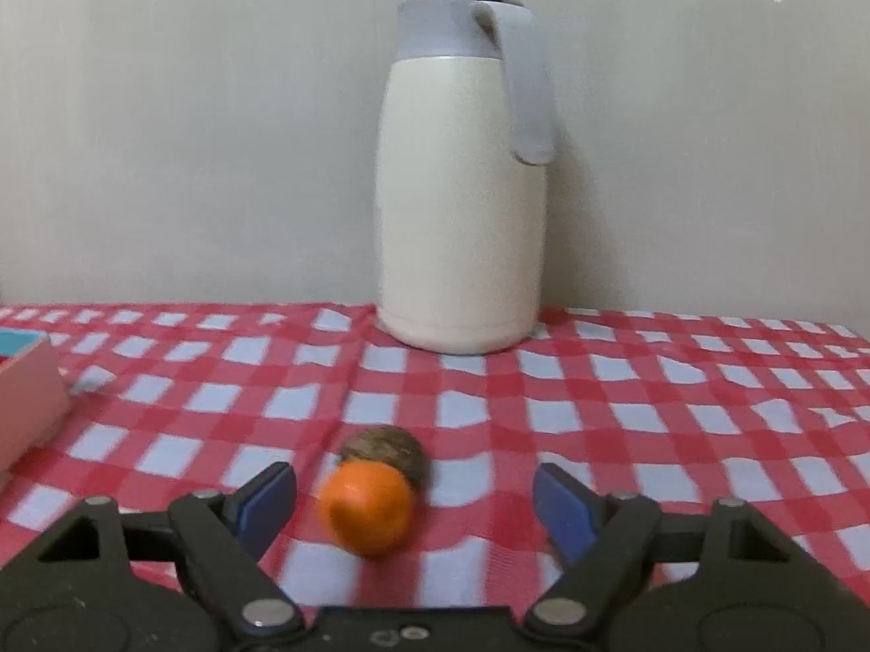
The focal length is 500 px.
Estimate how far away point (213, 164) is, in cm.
44.3
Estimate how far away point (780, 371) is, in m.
0.328
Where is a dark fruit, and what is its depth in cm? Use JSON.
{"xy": [389, 446], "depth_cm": 22.5}
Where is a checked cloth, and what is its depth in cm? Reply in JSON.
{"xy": [661, 409], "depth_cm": 28.9}
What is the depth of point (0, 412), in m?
0.210
